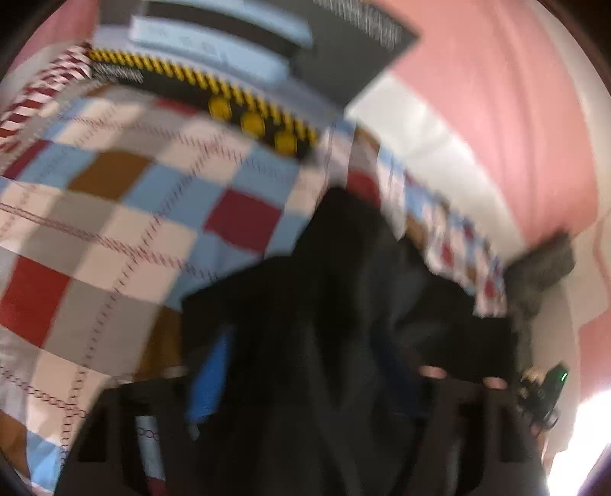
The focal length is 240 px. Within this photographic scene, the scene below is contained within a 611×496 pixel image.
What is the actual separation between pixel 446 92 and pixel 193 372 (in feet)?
1.873

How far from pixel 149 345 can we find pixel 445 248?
586 millimetres

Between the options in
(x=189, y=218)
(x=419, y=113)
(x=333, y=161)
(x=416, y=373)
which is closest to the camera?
(x=416, y=373)

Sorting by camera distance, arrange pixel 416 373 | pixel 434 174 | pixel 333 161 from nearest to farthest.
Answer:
pixel 416 373
pixel 333 161
pixel 434 174

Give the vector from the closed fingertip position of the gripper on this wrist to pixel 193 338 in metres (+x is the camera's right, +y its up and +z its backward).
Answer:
(-0.080, -0.023, -0.025)

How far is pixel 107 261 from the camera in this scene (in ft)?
0.471

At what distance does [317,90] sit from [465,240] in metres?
0.611

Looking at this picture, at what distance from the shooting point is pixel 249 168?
258mm

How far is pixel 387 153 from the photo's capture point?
1.470 feet

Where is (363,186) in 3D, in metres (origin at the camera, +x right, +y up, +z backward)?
(0.100, 0.121, -0.357)

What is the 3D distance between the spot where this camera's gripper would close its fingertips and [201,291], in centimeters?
9.1

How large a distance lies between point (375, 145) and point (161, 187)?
0.411m

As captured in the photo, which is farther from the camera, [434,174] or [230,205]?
[434,174]

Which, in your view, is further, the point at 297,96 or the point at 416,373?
the point at 297,96

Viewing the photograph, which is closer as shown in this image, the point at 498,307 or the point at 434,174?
the point at 434,174

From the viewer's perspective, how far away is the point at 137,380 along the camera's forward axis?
0.125 meters

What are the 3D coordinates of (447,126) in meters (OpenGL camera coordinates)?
(0.326, 0.302, -0.383)

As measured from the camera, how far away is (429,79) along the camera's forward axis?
30.7 cm

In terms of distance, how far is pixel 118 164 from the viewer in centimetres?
16.9

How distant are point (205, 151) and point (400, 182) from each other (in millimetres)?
389

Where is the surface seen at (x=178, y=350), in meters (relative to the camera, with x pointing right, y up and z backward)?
(-0.094, -0.068, -0.153)

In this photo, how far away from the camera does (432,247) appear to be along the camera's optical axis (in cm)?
44.0

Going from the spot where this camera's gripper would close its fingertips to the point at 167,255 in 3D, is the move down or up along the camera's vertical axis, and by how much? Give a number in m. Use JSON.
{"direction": "up", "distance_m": 0.040}

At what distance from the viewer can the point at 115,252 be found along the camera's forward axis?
0.492ft

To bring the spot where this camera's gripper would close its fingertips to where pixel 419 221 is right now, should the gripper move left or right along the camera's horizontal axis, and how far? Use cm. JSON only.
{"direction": "right", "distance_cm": 24.9}

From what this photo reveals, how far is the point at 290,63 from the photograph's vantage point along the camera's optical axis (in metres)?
0.188

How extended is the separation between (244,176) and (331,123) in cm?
12.6
